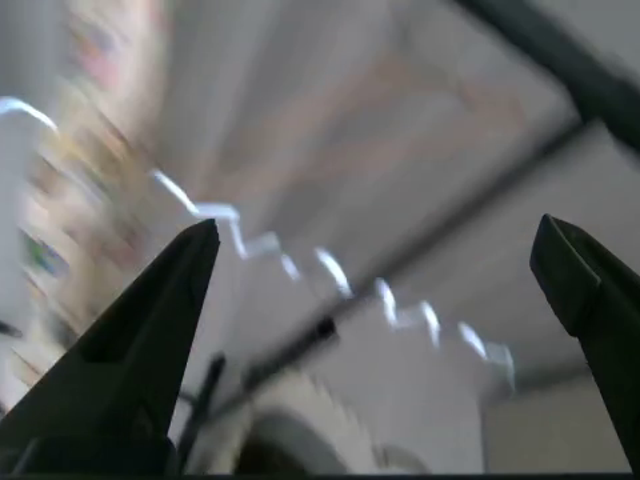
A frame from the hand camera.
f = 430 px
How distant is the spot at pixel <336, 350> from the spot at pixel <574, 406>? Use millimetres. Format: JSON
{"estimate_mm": 757}
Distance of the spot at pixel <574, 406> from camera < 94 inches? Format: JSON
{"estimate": true}
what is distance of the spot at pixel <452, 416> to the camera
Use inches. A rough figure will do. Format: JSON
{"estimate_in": 60}
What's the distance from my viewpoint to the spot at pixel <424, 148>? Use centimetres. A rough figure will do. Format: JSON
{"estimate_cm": 99}
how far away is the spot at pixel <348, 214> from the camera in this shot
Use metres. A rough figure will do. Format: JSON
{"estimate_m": 1.23}
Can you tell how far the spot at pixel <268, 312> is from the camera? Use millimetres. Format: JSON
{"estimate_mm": 1345}
